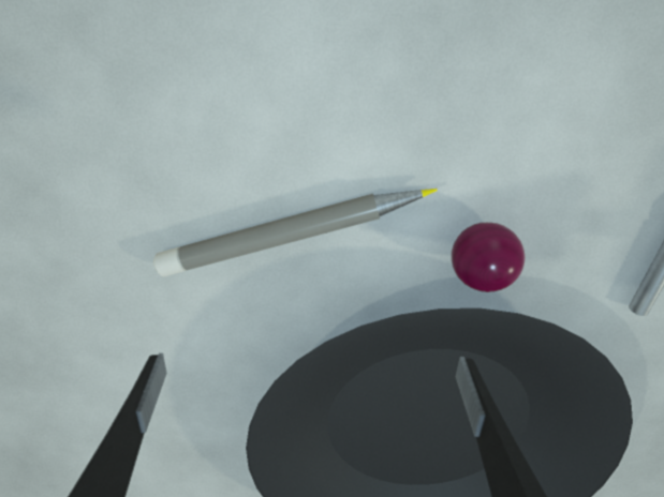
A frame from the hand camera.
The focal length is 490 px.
Checking the pen @ x=283, y=230 against the plate @ x=411, y=427, the one with less depth is the pen.
Between the point at x=24, y=44 and the point at x=65, y=260, the one that lies farther from the camera is the point at x=65, y=260.
In this image, the depth of the ball @ x=487, y=257 is roughly 182 millimeters.
